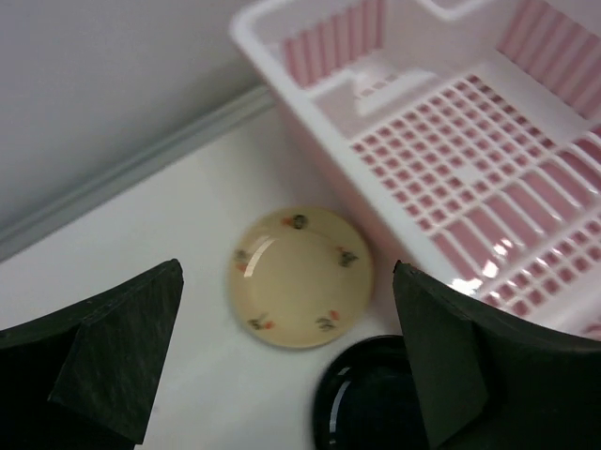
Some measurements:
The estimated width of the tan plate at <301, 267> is 14.9 cm.
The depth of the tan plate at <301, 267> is 39.7 cm.
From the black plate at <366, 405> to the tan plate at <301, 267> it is 14.7 cm.
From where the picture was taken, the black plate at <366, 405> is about 33.6 cm away.
